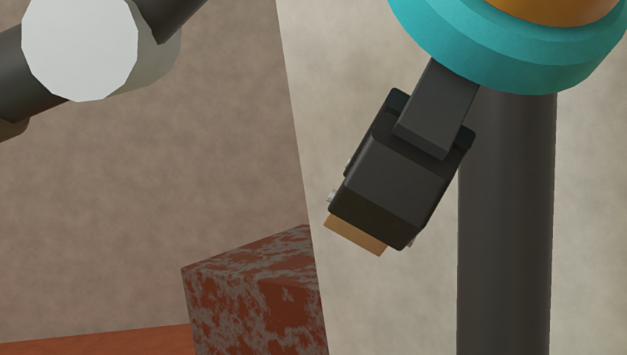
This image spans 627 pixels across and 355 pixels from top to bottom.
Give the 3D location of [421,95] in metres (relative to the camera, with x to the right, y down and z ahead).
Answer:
(0.032, -0.024, 0.281)

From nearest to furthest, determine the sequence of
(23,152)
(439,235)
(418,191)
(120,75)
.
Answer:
(418,191) → (120,75) → (439,235) → (23,152)

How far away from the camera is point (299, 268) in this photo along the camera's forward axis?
90.01 inches

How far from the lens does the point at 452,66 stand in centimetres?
28.2

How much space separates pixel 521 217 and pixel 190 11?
7.96 inches

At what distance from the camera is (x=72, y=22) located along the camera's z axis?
483mm

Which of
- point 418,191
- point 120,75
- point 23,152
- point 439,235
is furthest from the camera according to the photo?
point 23,152

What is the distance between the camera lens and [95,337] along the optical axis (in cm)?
378.5

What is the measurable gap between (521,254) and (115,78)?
22.4 centimetres

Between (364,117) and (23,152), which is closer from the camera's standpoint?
(364,117)

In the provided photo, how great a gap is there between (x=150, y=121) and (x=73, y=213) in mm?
493

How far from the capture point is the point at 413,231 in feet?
0.919

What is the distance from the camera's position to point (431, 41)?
281 mm

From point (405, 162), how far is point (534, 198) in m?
0.217

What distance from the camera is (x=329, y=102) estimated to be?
859 mm

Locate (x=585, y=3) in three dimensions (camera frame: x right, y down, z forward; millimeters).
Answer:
(76, -49, 265)

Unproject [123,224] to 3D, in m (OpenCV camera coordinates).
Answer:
(-0.748, 0.185, 3.743)

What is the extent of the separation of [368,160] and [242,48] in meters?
3.328

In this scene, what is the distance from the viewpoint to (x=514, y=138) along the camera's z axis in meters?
0.467

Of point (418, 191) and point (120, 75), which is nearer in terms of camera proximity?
point (418, 191)

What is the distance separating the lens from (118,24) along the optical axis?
0.478m

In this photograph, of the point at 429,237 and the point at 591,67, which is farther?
the point at 429,237

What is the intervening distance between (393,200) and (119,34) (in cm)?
24.9
